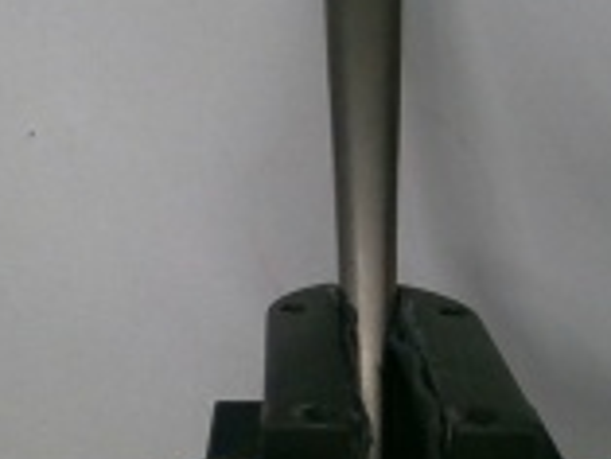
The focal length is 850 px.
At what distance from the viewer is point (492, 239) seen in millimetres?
135

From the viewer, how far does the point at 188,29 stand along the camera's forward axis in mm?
147

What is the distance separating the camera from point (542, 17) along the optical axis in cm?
14.2

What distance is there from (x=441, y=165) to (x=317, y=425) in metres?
0.075

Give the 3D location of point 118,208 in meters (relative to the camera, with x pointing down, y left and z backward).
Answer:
(-0.003, 0.031, -0.141)

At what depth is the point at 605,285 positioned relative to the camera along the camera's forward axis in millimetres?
132

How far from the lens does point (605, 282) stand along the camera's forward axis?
132 mm

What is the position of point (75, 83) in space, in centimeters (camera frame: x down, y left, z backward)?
(-2.5, 4.0, -14.7)

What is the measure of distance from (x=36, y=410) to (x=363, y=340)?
68mm

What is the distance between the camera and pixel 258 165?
0.141m

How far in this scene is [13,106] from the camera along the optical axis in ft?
0.482

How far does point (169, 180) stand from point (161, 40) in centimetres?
2.5

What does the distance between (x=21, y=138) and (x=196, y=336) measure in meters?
0.047

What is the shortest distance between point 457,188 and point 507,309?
0.021 metres

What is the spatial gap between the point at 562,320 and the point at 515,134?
0.101ft

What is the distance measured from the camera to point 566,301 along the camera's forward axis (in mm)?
132

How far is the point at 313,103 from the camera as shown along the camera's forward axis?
142 millimetres

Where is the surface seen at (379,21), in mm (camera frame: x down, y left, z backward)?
(-25, -9, -105)
